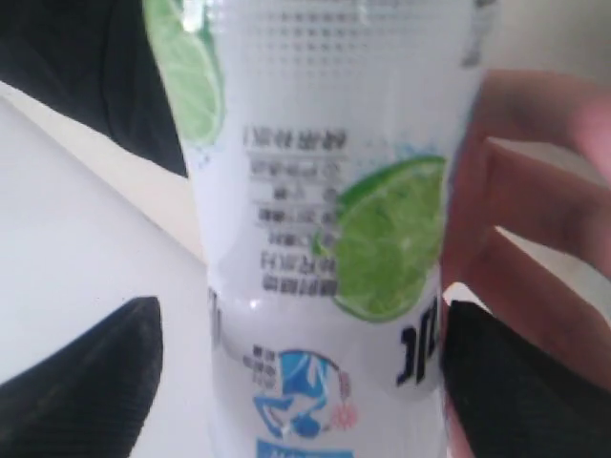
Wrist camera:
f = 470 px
If a robot used the lime-print bottle at pixel (321, 110)'s position as its estimate of where the black sleeve at pixel (77, 54) is, which way would that estimate be off in the image, right or left?
=> right
Would the black sleeve at pixel (77, 54) be cut away before the middle if you cropped the photo bit by bit from its left side?
=> yes
